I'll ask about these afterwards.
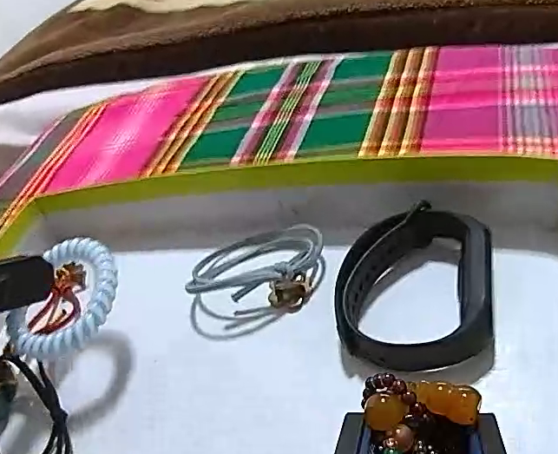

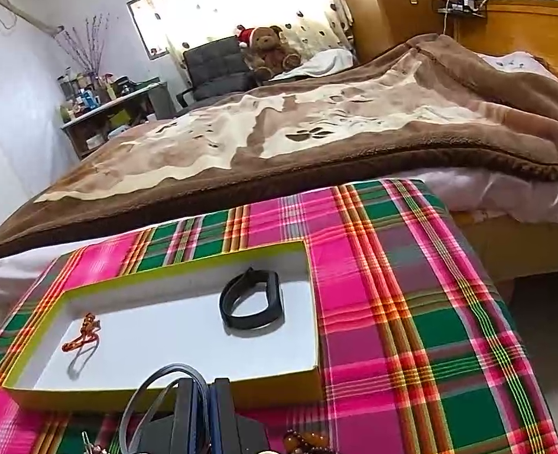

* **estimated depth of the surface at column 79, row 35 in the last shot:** 230.8cm
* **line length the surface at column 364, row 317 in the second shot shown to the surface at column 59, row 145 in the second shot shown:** 256.6cm
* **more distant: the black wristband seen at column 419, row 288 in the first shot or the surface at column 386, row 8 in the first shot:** the surface at column 386, row 8 in the first shot
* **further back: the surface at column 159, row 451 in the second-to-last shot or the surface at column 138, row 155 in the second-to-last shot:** the surface at column 138, row 155 in the second-to-last shot
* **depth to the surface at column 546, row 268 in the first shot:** 17.5cm
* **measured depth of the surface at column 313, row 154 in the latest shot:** 76.9cm
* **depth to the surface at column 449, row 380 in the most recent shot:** 20.7cm
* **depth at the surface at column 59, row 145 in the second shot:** 219.0cm
